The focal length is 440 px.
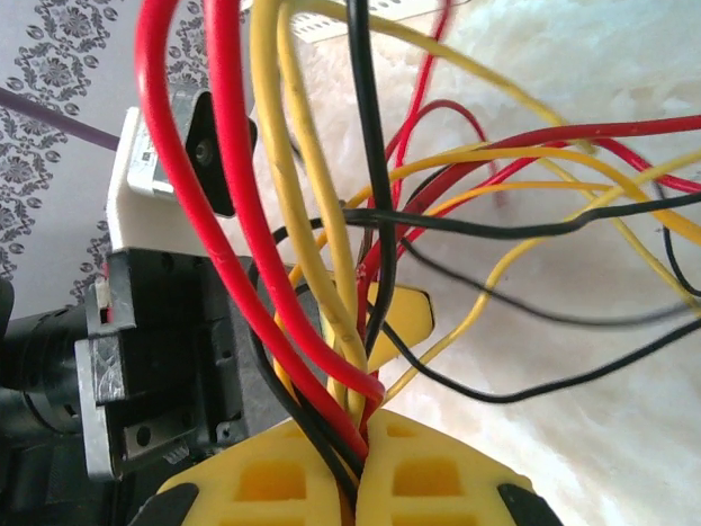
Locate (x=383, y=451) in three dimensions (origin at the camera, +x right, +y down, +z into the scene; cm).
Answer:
(0.5, 3.1, 7.3)

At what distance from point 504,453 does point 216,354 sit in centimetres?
13.4

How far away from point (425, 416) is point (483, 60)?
0.715 ft

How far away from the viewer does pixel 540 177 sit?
224 millimetres

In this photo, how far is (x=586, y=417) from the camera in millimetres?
175

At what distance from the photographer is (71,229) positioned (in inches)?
21.36

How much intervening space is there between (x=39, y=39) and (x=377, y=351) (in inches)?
22.01

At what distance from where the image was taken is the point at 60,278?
549 mm

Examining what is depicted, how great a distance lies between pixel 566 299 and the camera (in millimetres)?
195

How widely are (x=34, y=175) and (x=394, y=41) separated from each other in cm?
43.6

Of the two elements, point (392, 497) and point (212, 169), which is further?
point (212, 169)

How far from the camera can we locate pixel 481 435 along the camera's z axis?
0.206 meters

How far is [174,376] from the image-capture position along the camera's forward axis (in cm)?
14.0

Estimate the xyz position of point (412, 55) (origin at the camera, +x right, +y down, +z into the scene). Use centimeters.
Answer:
(4.7, -15.8, 33.7)

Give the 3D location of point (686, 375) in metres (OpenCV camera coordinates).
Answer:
(0.119, 0.040, 0.155)

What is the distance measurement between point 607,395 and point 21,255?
60.7 centimetres

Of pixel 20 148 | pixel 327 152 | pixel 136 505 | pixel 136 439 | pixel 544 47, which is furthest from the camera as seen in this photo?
pixel 20 148

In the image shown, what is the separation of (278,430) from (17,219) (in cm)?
57.6

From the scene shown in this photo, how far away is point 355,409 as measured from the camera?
0.242ft

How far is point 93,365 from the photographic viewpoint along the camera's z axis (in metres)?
0.127

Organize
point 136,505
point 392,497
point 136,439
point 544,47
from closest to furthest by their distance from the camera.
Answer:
point 392,497, point 136,439, point 544,47, point 136,505

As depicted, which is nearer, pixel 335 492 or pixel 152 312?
pixel 335 492

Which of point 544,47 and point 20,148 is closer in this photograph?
point 544,47
